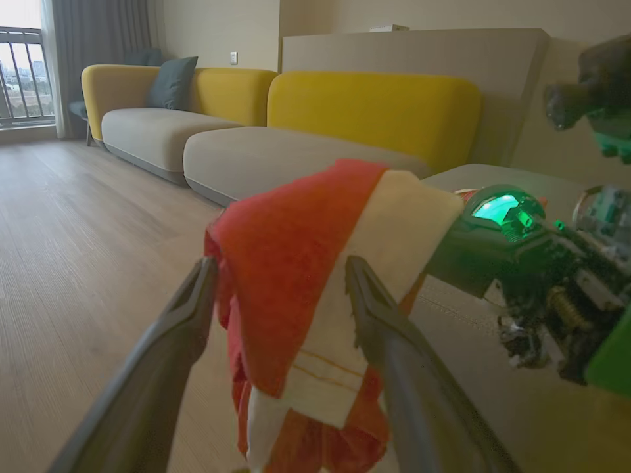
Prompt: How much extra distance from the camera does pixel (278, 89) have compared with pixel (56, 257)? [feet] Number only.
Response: 2.5

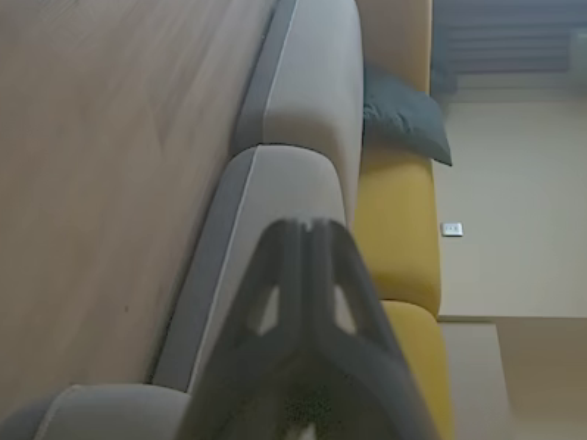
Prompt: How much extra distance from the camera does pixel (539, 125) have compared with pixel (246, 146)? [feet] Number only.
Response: 5.2

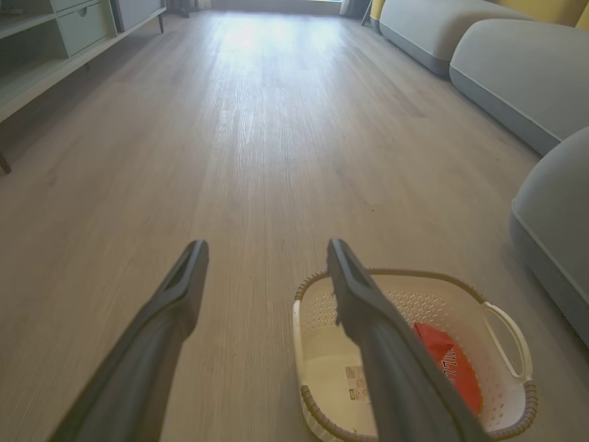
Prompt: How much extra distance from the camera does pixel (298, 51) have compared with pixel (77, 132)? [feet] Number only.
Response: 3.1

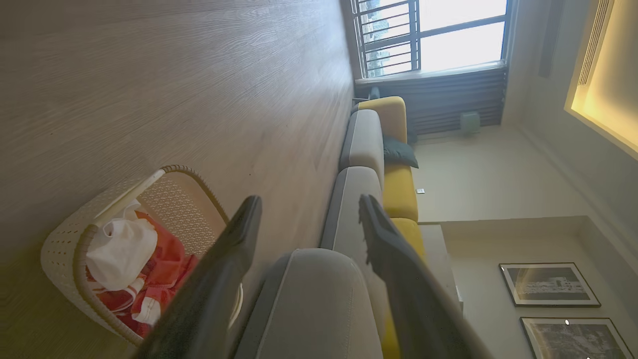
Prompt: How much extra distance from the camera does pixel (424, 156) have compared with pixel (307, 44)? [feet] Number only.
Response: 5.9

